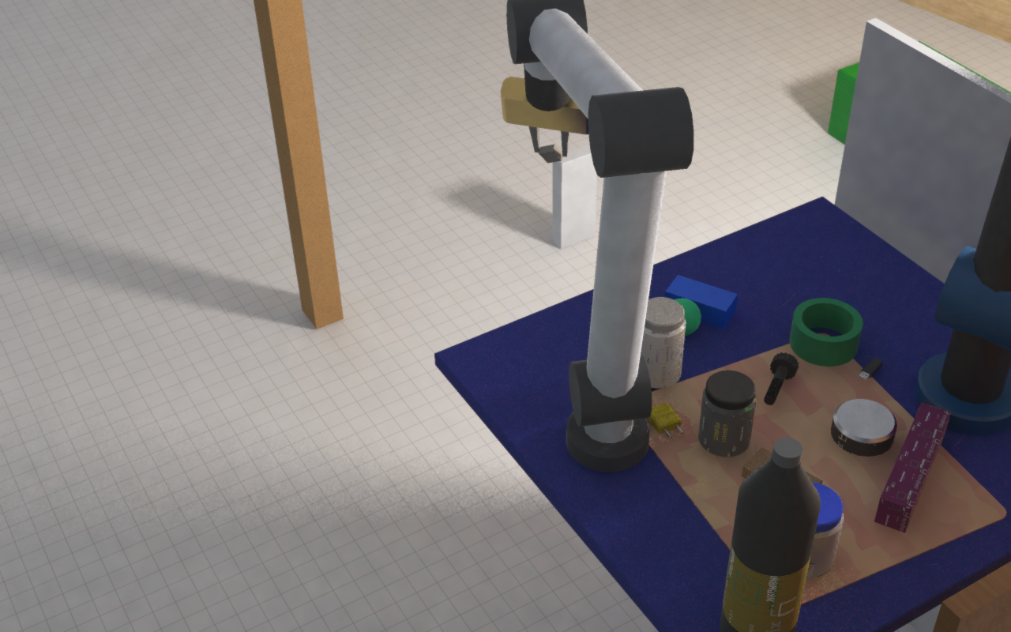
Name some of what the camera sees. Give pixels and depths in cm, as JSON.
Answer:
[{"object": "bolt", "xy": [780, 372], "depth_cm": 186.2}, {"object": "block", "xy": [706, 299], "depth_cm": 197.9}]

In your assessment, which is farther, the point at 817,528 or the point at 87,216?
the point at 87,216

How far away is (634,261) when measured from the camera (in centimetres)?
148.8

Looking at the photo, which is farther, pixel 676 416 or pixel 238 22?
pixel 238 22

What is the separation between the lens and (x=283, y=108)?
2838mm

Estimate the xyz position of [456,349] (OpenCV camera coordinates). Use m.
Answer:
(-0.074, 0.050, 1.958)

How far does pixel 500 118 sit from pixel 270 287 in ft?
3.288

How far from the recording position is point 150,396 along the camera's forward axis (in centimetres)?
308.0

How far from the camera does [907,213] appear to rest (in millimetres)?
2139

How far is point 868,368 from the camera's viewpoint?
188.9 centimetres

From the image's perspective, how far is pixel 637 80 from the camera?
415.2cm

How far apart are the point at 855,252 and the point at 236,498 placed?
1442 millimetres

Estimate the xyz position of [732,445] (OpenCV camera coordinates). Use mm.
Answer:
(306, 175, 1753)

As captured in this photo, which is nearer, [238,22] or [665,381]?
[665,381]

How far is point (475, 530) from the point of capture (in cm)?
274.5

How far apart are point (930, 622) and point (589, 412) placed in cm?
115.0

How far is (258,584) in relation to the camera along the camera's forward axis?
104.21 inches

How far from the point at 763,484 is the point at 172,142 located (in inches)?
115.62
